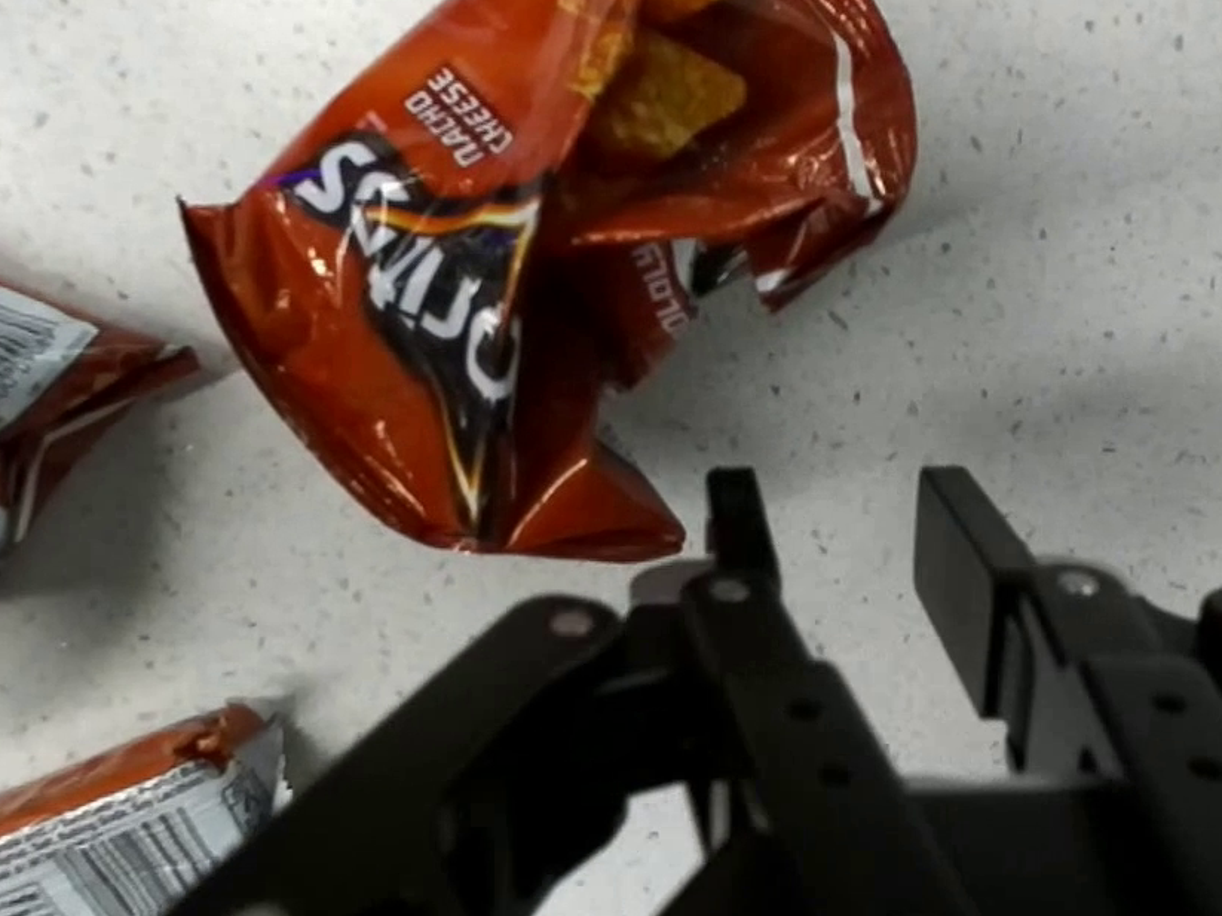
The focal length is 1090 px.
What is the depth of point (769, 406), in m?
0.26
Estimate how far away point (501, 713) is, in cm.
10.5
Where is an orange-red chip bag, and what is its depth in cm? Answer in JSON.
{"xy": [619, 140], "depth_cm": 17.3}
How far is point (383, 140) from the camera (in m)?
0.18
